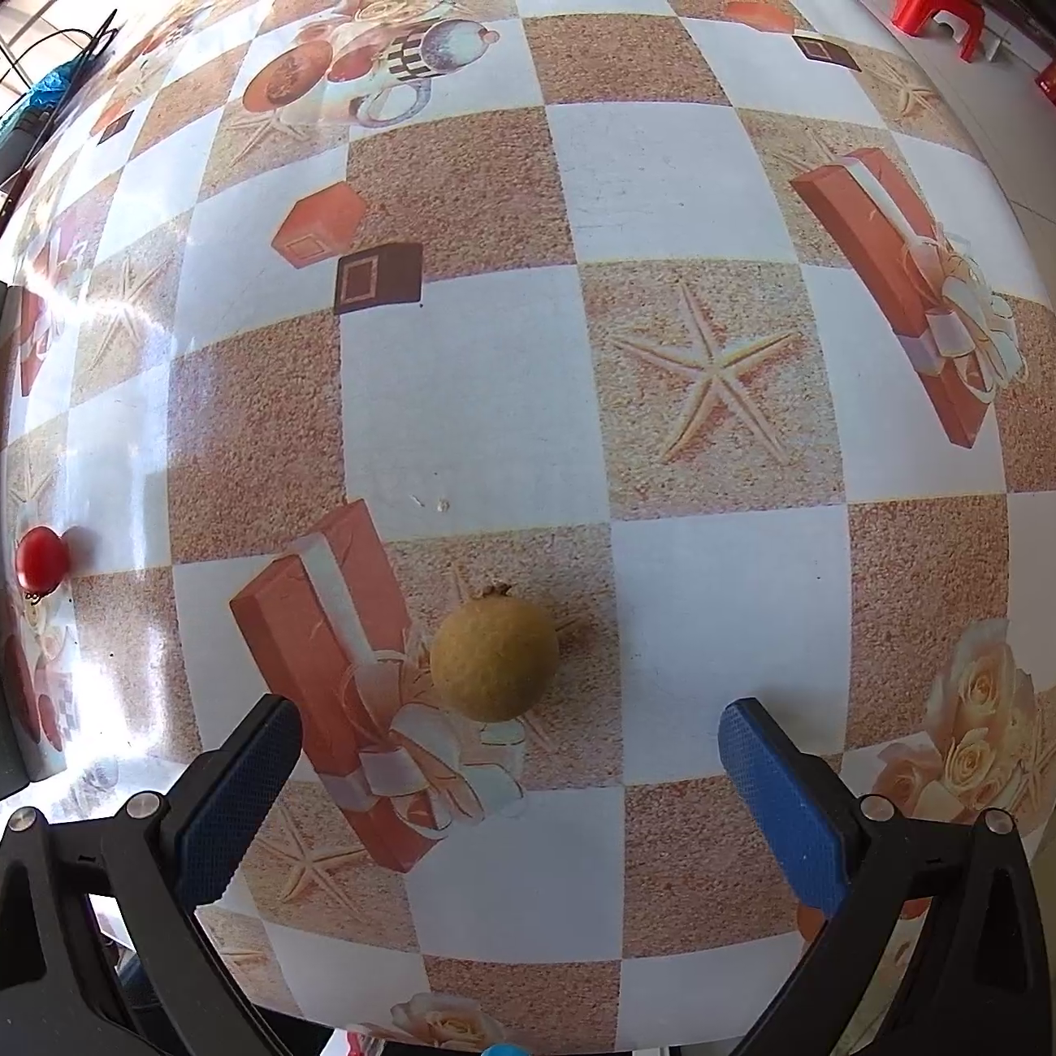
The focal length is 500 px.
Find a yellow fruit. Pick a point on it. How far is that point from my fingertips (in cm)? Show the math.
Where the fingertips would meet: pixel (511, 692), depth ≈ 12.9 cm
Yellow fruit: pixel (495, 661), depth ≈ 11.0 cm
Ahead = object depth - fingertip depth = 11.0 - 12.9 = -1.9 cm
Right of the fingertips ≈ -0.4 cm
Down from the fingertips ≈ -1.3 cm
Straight-line distance = sqrt(ahead^2 + right^2 + down^2) = sqrt((-1.9)^2 + (-0.4)^2 + (-1.3)^2) = 2.3 cm
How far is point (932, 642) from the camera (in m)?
0.12
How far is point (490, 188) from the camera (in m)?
0.13
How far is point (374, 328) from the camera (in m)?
0.14
